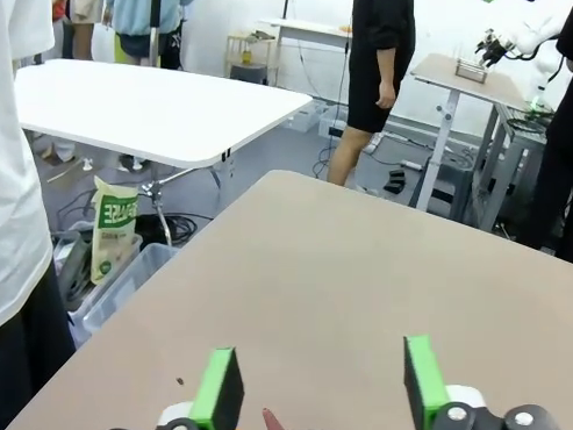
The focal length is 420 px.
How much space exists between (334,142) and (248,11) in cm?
156.3

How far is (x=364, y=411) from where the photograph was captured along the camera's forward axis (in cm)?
34.1

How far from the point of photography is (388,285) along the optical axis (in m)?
0.495

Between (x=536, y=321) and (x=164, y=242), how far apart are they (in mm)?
1683

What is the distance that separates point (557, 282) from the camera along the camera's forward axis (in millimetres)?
537

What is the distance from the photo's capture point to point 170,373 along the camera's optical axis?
354mm

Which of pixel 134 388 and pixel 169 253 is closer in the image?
pixel 134 388

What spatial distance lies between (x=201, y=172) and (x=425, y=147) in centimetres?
215.4

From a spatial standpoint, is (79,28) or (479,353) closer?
(479,353)

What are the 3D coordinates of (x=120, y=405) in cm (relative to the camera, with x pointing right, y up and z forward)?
(-14.6, -16.0, 31.8)

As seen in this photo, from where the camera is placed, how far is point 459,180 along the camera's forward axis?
7.136ft

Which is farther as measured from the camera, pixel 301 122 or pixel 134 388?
pixel 301 122

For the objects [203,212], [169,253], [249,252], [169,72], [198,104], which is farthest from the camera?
[203,212]

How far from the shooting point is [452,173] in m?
2.189

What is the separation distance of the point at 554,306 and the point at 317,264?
339 millimetres

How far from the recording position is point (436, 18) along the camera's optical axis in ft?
10.482

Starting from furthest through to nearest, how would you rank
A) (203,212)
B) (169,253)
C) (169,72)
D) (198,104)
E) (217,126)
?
(203,212) → (169,253) → (169,72) → (198,104) → (217,126)

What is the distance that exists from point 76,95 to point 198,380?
0.969 meters

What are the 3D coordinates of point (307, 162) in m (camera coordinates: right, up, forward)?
(0.153, 0.395, 3.125)

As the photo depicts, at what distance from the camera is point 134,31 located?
7.222ft

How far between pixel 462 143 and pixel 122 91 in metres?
3.558

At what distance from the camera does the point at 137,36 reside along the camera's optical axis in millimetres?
2244

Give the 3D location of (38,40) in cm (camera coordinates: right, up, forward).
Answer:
(-35.1, 25.1, 49.0)
